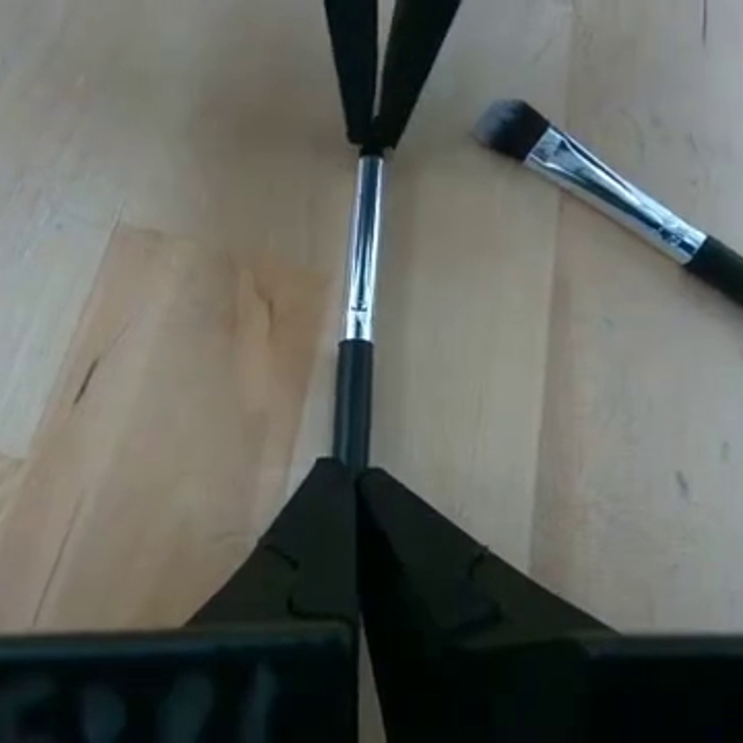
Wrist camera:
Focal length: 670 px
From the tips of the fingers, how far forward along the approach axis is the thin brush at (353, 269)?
2.8 cm.
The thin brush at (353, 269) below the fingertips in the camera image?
No.
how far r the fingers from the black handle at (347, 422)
1.2 cm.
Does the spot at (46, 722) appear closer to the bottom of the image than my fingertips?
Yes.
